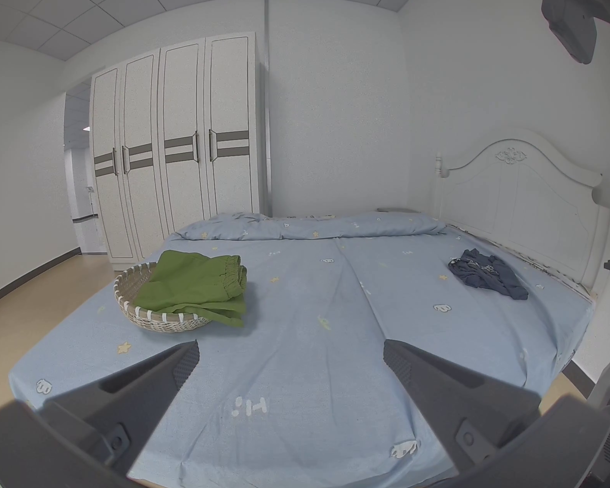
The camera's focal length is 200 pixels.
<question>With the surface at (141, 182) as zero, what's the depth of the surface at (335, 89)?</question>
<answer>0.41 m</answer>
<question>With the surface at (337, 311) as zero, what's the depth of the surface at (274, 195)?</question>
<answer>1.51 m</answer>
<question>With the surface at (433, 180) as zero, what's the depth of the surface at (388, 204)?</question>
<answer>0.51 m</answer>
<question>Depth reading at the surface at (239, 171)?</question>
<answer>1.38 m</answer>
